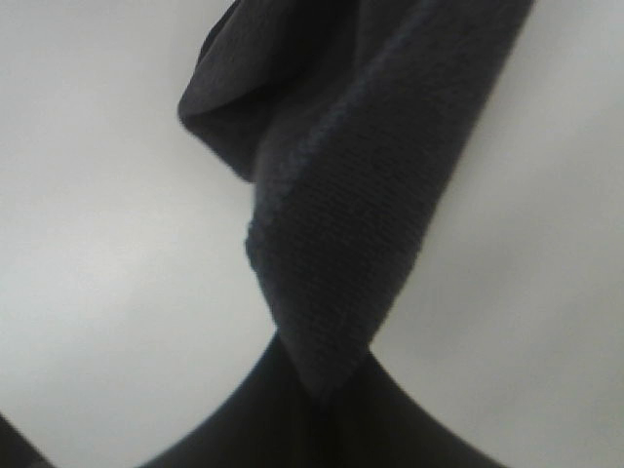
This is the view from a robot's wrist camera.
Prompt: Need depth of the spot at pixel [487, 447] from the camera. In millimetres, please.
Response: 309 millimetres or so.

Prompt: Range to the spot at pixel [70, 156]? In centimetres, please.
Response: The depth is 30.4 centimetres.

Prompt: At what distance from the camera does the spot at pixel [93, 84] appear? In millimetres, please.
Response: That's 304 millimetres.

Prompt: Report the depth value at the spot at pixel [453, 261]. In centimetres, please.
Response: I'd estimate 31.4 centimetres.

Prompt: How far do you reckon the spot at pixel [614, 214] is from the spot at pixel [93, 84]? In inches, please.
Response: About 13.5 inches apart.

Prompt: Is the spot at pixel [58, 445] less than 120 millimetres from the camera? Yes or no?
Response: no

